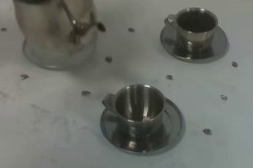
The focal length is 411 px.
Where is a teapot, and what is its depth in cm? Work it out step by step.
Pixel: (57, 19)
Edge pixels: (19, 28), (94, 5)
Size in the image = √((94 − 19)² + (28 − 5)²) = 78 px
True size ≈ 9.1 cm
Depth = focal length × true size / size in the image = 411 × 9.1 / 78 = 47.9 cm
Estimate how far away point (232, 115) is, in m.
0.501
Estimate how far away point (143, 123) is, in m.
0.433
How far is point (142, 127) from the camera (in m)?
0.439
